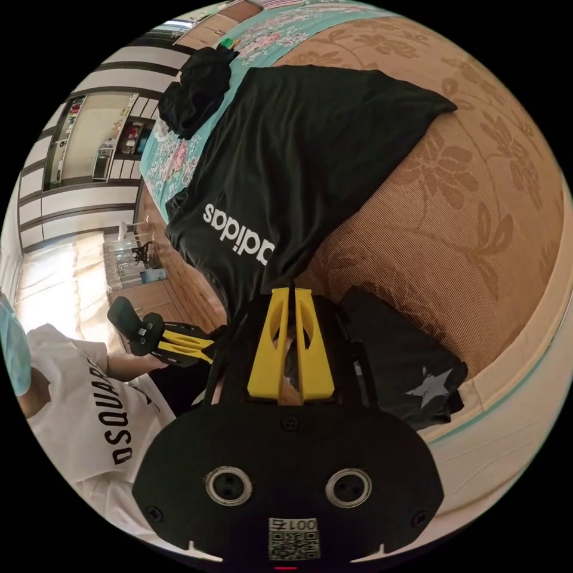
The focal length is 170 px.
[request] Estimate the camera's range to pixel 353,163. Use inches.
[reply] About 8.7 inches.
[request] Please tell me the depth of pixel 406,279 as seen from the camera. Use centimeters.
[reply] About 23.4 centimeters.
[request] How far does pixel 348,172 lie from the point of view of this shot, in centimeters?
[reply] About 23.1 centimeters.
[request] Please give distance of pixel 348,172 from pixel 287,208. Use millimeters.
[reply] About 134 millimeters.
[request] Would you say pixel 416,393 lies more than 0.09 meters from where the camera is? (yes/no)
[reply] Yes.
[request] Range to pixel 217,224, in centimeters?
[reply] About 39.9 centimeters.
